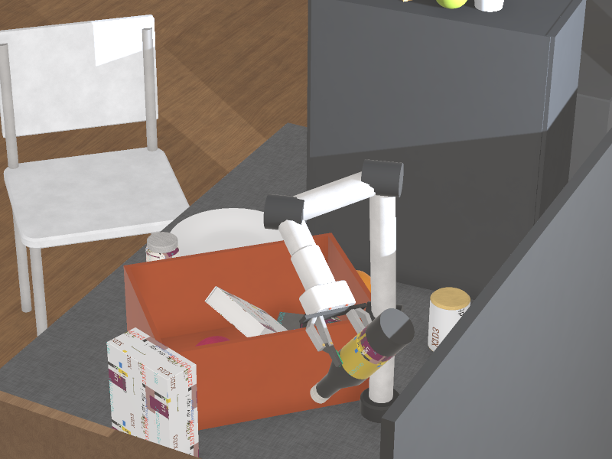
Question: Looking at this photo, what's the depth of the bottle at pixel column 366, row 353? In meters, please.
Answer: 2.48 meters

Question: Tell me how far into the scene the can at pixel column 445, row 313 sits, measured from the camera. In meters, please.
Answer: 3.06 meters

Question: Compared with the surface at column 190, row 197, is the box at pixel column 153, row 392 closer to the camera? (Y/N)
Answer: Y

Question: Range to the surface at column 581, row 89? In meters, please.
Answer: 4.44 meters

Question: Determine the distance from the bottle at pixel column 366, row 353 to the can at pixel column 445, row 313. In meters, please.
Answer: 0.60 meters

Question: What distance separates the surface at column 151, row 444 from the camera? In meters, please.
Answer: 2.39 meters

Question: Say the depth of the surface at column 226, row 215. In meters, please.
Answer: 3.52 meters

Question: Where along the depth axis is the surface at column 499, row 335, counting from the camera? In meters, please.
Answer: 2.57 meters

